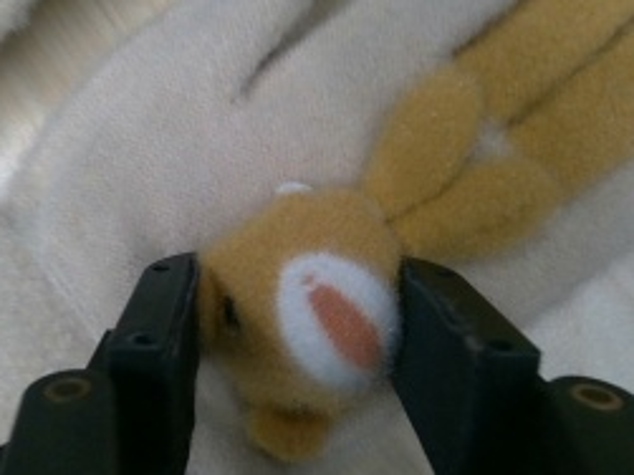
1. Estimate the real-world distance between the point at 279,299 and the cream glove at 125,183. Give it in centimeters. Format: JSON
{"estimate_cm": 3.6}
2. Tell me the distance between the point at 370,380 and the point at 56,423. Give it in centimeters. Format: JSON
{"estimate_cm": 4.5}
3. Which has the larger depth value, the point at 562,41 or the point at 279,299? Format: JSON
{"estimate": "point at 562,41"}
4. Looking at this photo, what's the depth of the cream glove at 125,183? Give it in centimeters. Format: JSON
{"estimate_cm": 9.4}
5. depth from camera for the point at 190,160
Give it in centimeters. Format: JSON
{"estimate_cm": 9.4}
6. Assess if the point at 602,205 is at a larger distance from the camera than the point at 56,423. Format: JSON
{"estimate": true}
